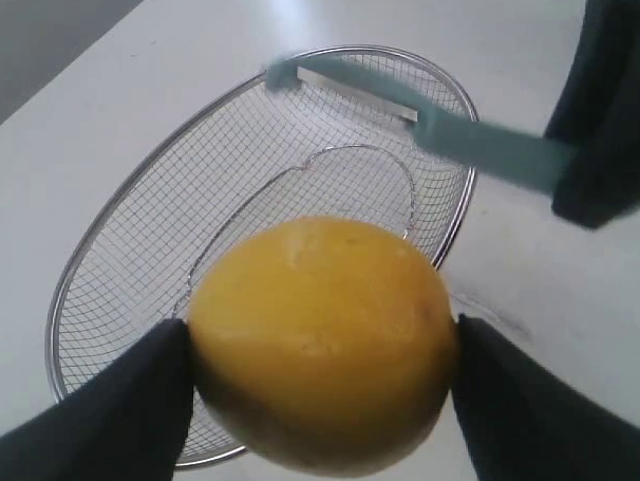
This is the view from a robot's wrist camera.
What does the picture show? A gripper holds a rounded orange-yellow object above a wire mesh basket on a pale surface, with a blurry teal object at the upper right.
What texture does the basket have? It has a fine wire mesh texture.
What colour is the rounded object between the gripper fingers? It is orange-yellow.
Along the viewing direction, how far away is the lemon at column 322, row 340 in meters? The lemon at column 322, row 340 sits about 0.095 meters away.
